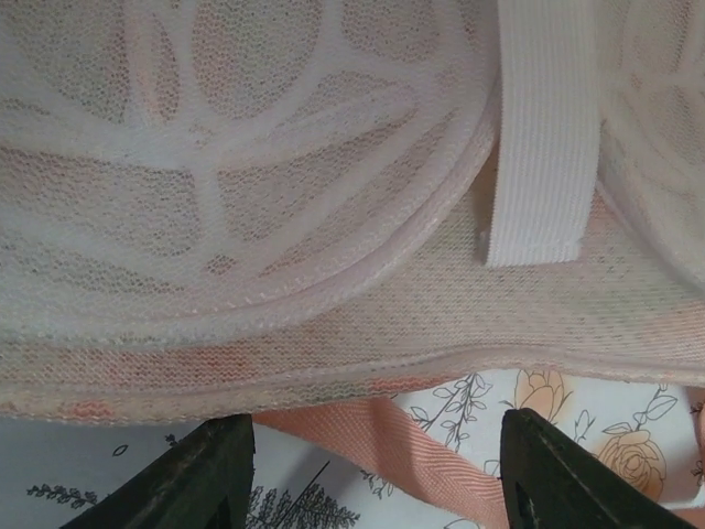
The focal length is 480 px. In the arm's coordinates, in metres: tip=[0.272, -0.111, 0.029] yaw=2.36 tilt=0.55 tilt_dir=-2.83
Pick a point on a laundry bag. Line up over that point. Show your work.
Laundry bag: pixel (225, 217)
Where the gripper would land: (358, 413)
Error right in the image ≈ -0.030 m
Error up in the image ≈ 0.044 m
Image right, in the arm's axes = (cos(yaw), sin(yaw)) = (cos(2.36), sin(2.36)) = (-0.710, 0.704)
Image up, in the arm's axes = (-sin(yaw), cos(yaw)) = (-0.704, -0.710)
Move = error right · image right + error up · image up = -0.030 · (-0.710, 0.704) + 0.044 · (-0.704, -0.710) = (-0.010, -0.052) m
Target = tip + move = (0.272, -0.111) + (-0.010, -0.052) = (0.262, -0.163) m
Distance to move = √((-0.010)² + (-0.052)²) = 0.053 m
Lined up before moving (within 0.02 m)? 0.053 ≥ 0.02, so no
